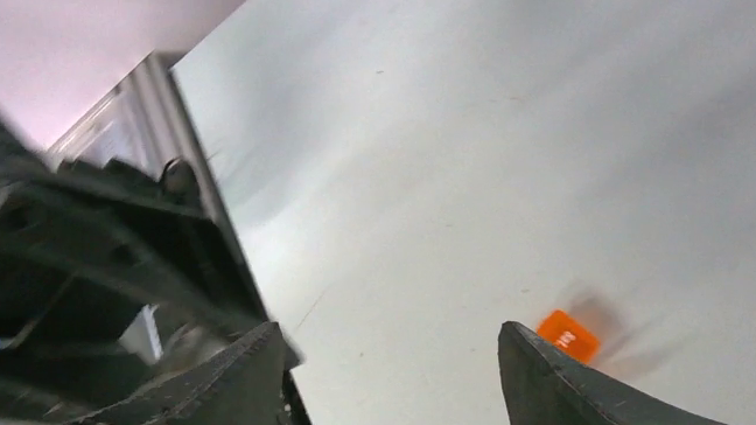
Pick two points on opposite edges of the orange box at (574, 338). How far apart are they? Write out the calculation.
Actual size: about 4.2 cm
Edges: (544, 318), (596, 353)
Size in pixels = sqrt((596 - 544)^2 + (353 - 318)^2) = 63 px
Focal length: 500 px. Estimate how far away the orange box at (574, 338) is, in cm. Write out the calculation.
Depth = focal length * actual size / size in pixels = 500 * 4.2 / 63 = 33.3 cm
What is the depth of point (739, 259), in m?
0.342
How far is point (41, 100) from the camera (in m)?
0.688
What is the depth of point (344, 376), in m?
0.442
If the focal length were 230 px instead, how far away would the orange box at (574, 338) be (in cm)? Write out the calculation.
Depth = focal length * actual size / size in pixels = 230 * 4.2 / 63 = 15.3 cm
